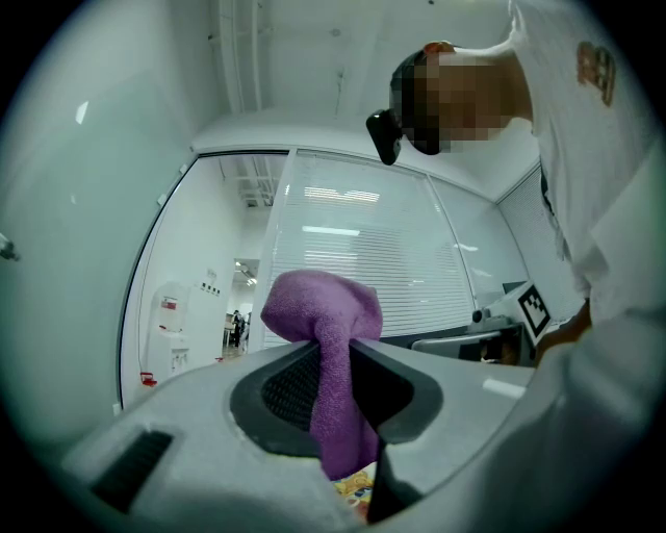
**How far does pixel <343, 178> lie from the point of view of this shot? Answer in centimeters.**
About 107.8 cm.

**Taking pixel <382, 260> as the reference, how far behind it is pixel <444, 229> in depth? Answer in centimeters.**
About 20.1 cm.

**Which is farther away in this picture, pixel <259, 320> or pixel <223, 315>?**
Pixel <223, 315>.

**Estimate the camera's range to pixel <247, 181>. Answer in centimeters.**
About 246.2 cm.

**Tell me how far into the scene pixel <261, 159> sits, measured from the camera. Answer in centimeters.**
About 210.2 cm.

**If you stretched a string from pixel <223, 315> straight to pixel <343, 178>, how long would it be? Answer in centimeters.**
About 270.0 cm.

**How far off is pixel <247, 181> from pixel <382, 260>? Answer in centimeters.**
About 285.8 cm.

